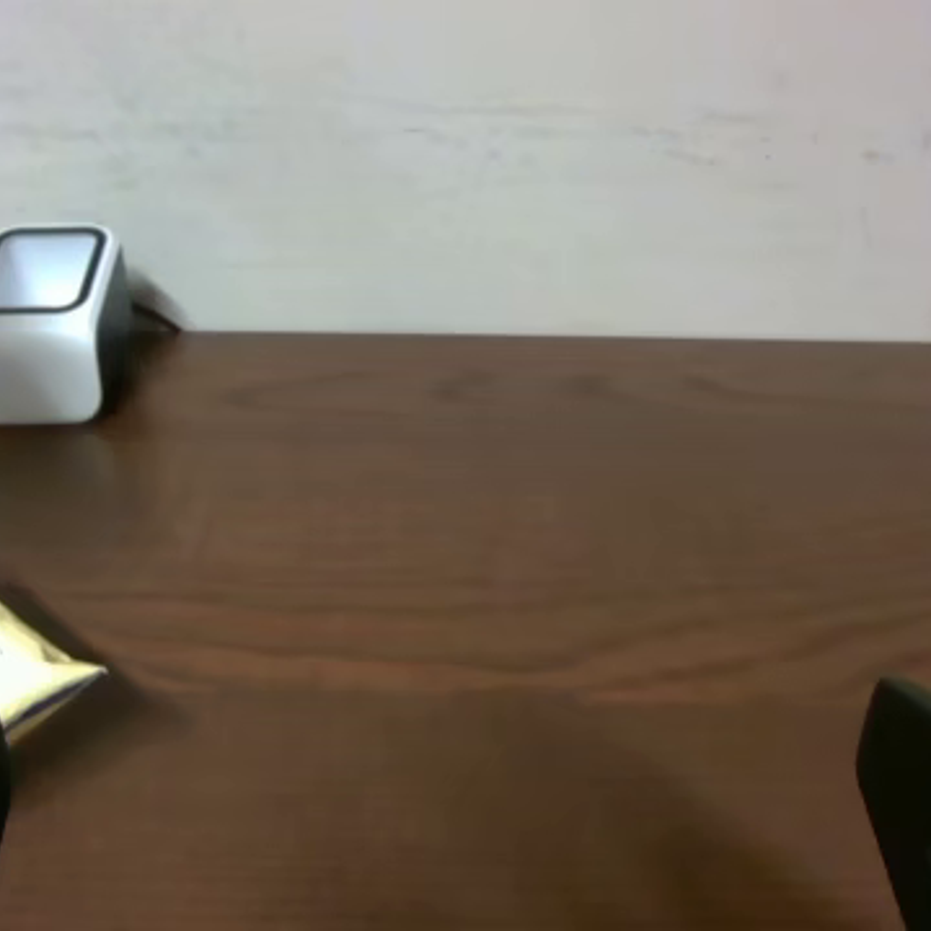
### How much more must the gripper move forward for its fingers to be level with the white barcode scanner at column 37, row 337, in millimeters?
380 millimeters

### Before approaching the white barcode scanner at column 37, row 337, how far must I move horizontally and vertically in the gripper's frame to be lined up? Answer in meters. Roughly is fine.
left by 0.21 meters, down by 0.06 meters

